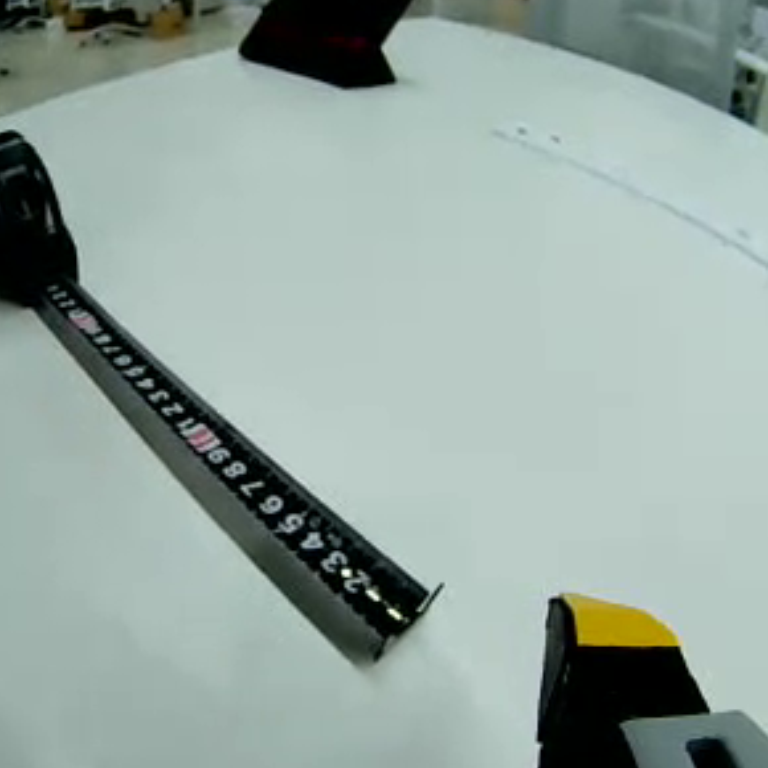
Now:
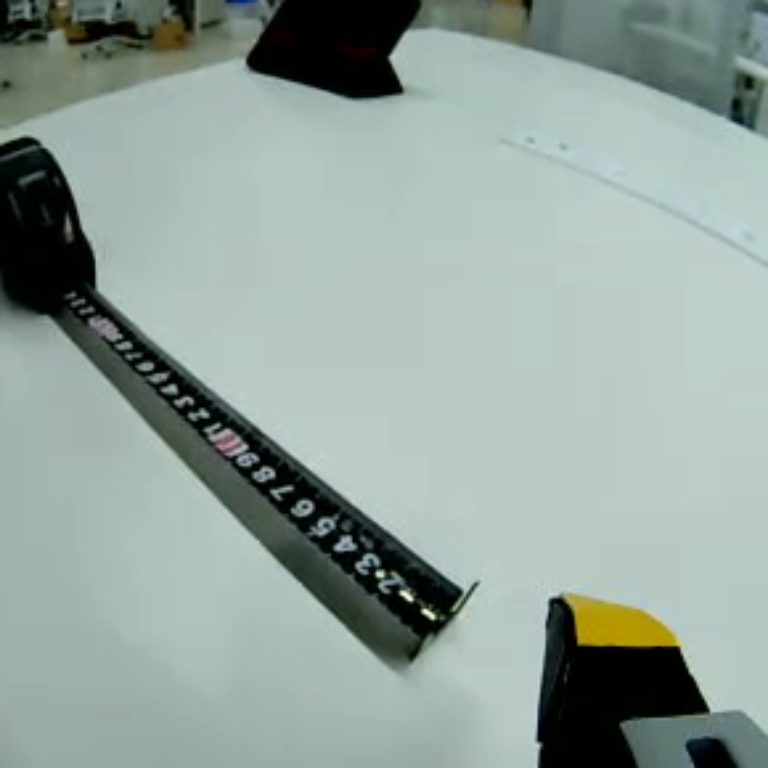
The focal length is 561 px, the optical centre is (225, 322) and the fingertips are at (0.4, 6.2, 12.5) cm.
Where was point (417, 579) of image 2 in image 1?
[383, 578]
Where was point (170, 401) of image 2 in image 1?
[146, 395]
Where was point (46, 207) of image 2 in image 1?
[26, 201]
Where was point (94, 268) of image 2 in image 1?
[75, 261]
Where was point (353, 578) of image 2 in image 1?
[319, 576]
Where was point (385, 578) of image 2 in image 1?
[351, 577]
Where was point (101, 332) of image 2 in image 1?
[81, 325]
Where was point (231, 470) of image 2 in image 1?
[202, 465]
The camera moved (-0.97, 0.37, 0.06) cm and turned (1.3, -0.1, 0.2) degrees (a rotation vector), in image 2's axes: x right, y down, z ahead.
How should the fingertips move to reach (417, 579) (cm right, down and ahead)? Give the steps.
Same point in image 1: (383, 578)
Lens distortion: too large to triangulate
Estimated depth ~ 15.5 cm
Right of the camera ~ 6.0 cm
Down from the camera ~ 8.0 cm
Offset = (right, down, depth) - fingertips = (6.0, 8.0, 15.5) - (0.4, 6.2, 12.5) = (5.6, 1.8, 3.0) cm
Would the fingertips close on that exact spot? no
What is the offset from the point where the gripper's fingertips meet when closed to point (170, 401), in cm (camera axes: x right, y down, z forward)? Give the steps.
Same point in image 1: (146, 395)
Lens distortion: small
With the camera's turn undone = (146, 395) rotated by (-1.3, 0.1, -0.2) degrees = (147, 408)
Shift in x = 147 - 170 = -23 px
Pixels from centre = 147 - 225 = -78 px
Depth = (focal length * move right - pixels from centre * move ahead) / shift = (561 * (-0.97) - (-78) * 0.06) / (-23) = (-544.17 - (-4.68)) / (-23) = -539.49 / (-23) = 23.5 cm
Right of the camera = (x - centre x) * depth / focal length = (170 - 225) * 23.5 / 561 = -2.3 cm
Down from the camera = (y - centre y) * depth / focal length = (401 - 322) * 23.5 / 561 = 3.3 cm
Offset = (right, down, depth) - fingertips = (-2.3, 3.3, 23.5) - (0.4, 6.2, 12.5) = (-2.7, -2.9, 11.0) cm
Would the fingertips close on that exact spot? no
